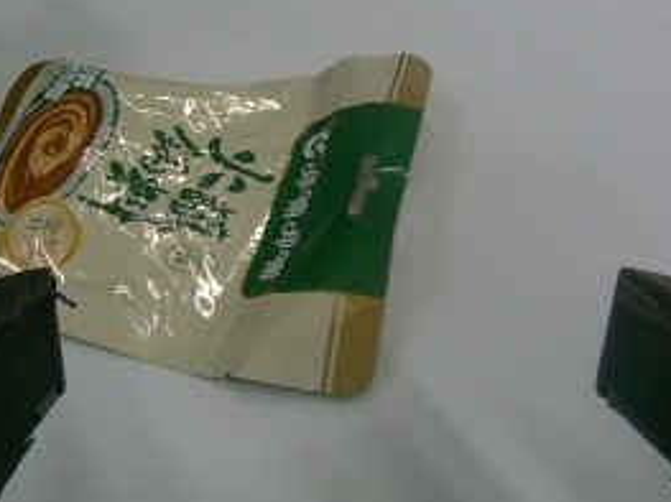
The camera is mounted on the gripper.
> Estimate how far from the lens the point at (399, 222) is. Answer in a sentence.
The point at (399, 222) has a depth from the camera of 187 mm.
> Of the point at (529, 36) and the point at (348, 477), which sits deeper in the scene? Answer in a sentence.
Comparing the point at (529, 36) with the point at (348, 477), the object at greater depth is the point at (529, 36).
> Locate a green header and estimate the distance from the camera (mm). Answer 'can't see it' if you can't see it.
(340, 212), 167 mm
